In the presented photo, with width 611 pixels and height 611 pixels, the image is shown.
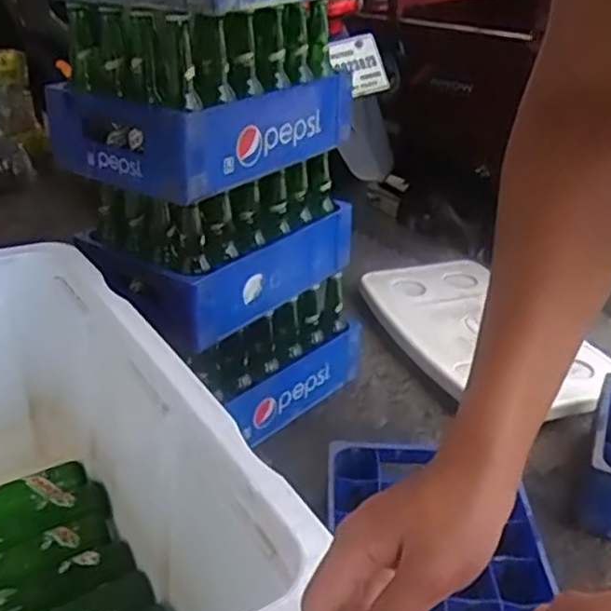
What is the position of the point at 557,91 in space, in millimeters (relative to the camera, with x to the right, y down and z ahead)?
(146, -124, 407)

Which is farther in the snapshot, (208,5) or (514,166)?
(208,5)

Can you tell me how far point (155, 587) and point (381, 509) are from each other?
54.7 cm

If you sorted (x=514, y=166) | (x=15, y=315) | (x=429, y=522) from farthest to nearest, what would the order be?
(x=15, y=315), (x=514, y=166), (x=429, y=522)

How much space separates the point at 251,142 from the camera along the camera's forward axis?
96.9 cm

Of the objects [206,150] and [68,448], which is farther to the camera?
[68,448]

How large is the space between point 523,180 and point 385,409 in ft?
3.08

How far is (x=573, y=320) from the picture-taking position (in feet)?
1.34

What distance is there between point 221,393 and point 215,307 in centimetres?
18.0

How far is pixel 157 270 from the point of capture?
3.303 ft

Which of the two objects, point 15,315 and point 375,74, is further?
point 375,74

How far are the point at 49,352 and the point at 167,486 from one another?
0.36 m

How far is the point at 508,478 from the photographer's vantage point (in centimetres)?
38.8

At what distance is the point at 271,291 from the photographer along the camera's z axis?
3.660ft

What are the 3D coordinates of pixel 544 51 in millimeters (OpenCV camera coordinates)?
(138, -147, 407)

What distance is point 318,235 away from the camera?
1.18 m

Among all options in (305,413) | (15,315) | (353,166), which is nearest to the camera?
(15,315)

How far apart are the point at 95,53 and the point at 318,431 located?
2.341ft

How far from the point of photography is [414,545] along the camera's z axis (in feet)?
1.21

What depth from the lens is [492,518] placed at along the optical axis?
0.38 meters

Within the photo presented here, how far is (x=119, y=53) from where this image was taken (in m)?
0.90

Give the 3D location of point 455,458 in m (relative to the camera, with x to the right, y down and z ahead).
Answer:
(0.082, 0.084, 0.388)

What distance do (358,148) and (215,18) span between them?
29.52 inches
